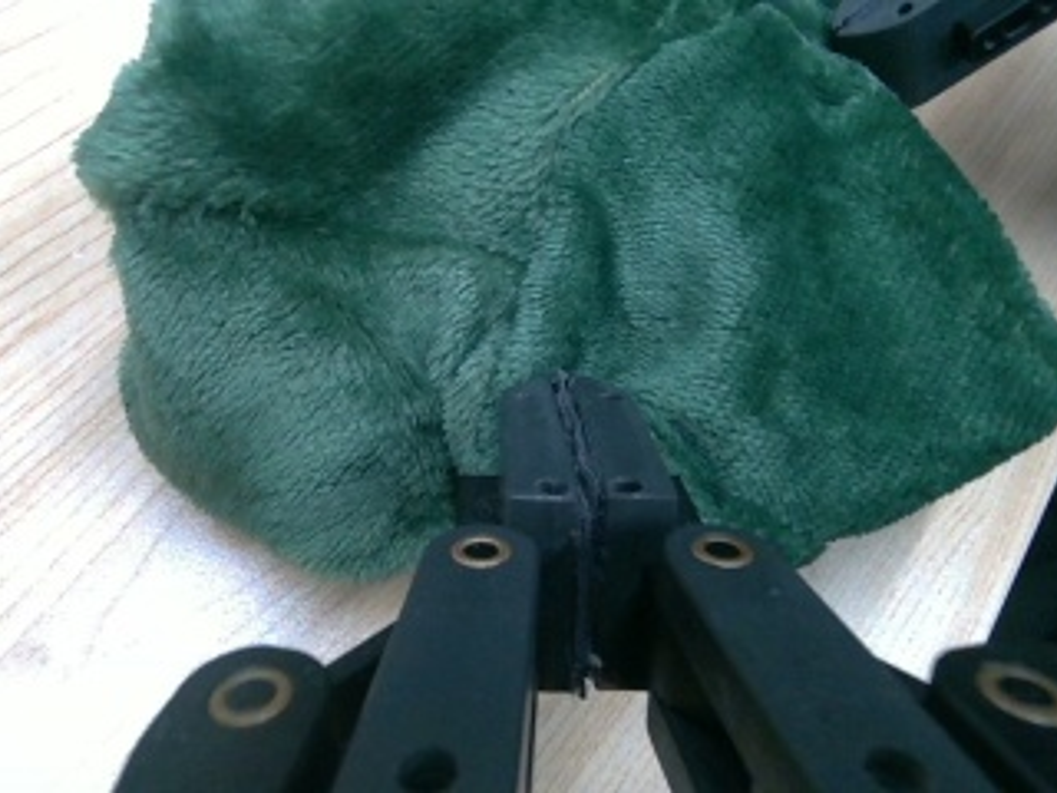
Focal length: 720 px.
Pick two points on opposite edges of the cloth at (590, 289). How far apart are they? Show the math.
Actual span ≈ 13.4 cm
Edge pixels: (123, 289), (1032, 289)
Span in pixels = 1032 - 123 = 909 px
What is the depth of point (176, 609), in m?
0.126
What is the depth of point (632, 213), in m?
0.121
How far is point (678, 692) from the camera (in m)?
0.070
